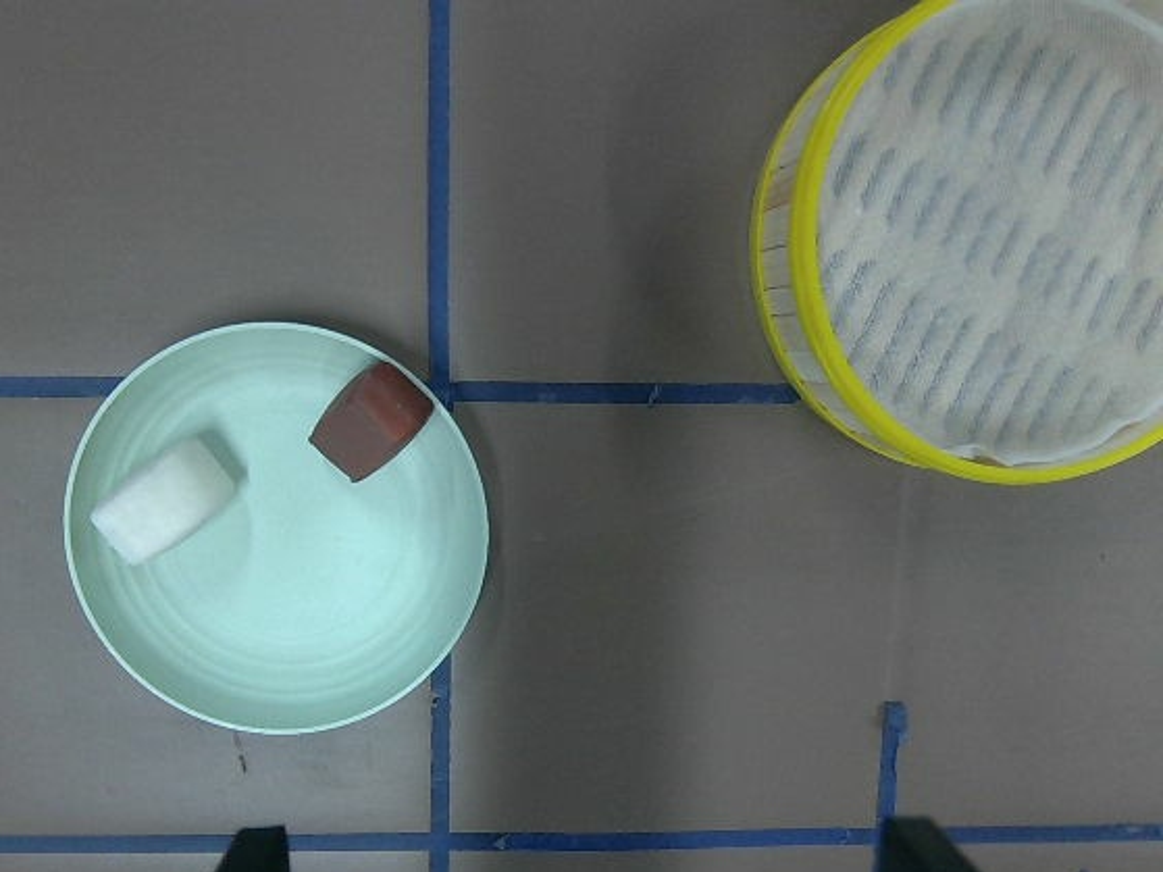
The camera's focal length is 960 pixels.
**Question:** If the arms must not cross, with one working from the image's left and the other from its right, which object goes to the left arm, the white bun at 163,500 or the reddish-brown bun at 373,421?
Options: the reddish-brown bun | the white bun
**Answer:** the white bun

**Question:** Which word should go in the gap of 'in real life, the reddish-brown bun at 373,421 is ___ than the pale green plate at 279,687', bigger or smaller?
Options: bigger | smaller
**Answer:** smaller

**Question:** Scanning the photo from the right edge inward, does the white bun at 163,500 show up earlier than the reddish-brown bun at 373,421?
Options: yes | no
**Answer:** no

**Question:** If a slot were just wide enough for the white bun at 163,500 to pass through, could the pale green plate at 279,687 pass through it too?
Options: no | yes
**Answer:** no

**Question:** To centre the pale green plate at 279,687 in a zoomed-in view, which direction should the image itself be dragged, left or right?
Options: right | left
**Answer:** right

**Question:** After spinning the image a full circle, would the pale green plate at 279,687 lie right or left of centre?
Options: left | right
**Answer:** left

